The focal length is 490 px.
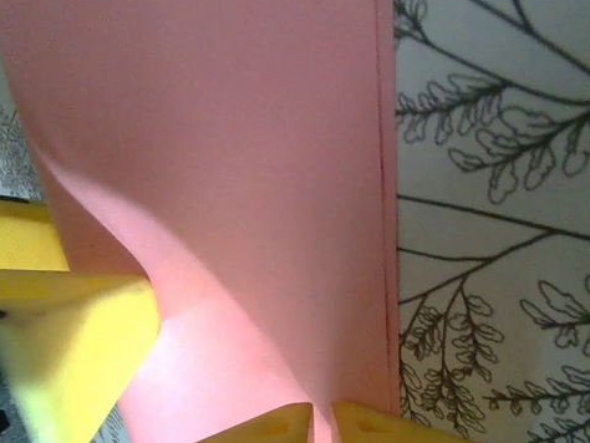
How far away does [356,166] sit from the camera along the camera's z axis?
6.7 centimetres

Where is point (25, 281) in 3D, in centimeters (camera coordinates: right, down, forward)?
(-5.4, 1.2, 9.8)

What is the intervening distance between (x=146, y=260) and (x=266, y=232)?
4.5cm

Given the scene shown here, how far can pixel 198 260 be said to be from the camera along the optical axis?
0.10 meters

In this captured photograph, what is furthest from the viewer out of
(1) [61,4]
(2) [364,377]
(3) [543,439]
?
(1) [61,4]

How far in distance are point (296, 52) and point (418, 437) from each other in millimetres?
59

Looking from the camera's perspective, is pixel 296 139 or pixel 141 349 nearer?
pixel 296 139

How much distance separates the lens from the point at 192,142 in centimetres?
8.9

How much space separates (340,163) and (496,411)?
0.132ft

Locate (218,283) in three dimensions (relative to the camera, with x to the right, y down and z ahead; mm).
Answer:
(-16, 13, 100)

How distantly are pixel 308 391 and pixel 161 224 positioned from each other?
0.05 metres

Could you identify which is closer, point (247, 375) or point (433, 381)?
point (433, 381)

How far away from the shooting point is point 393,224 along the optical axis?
0.218 feet

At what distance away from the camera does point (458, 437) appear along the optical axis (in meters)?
0.07

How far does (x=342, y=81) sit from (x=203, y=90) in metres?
0.03

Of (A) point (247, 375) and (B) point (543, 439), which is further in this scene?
(A) point (247, 375)

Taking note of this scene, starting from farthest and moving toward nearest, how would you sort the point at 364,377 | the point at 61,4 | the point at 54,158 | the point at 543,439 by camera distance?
the point at 54,158 → the point at 61,4 → the point at 364,377 → the point at 543,439

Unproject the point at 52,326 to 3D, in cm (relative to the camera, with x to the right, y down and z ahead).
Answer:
(-4.3, 1.9, 8.7)

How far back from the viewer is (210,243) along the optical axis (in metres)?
0.10

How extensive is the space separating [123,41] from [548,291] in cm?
8.3

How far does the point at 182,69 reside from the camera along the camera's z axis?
3.32 inches

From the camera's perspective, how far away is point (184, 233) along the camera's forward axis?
4.02 inches

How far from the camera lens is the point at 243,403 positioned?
0.11 metres
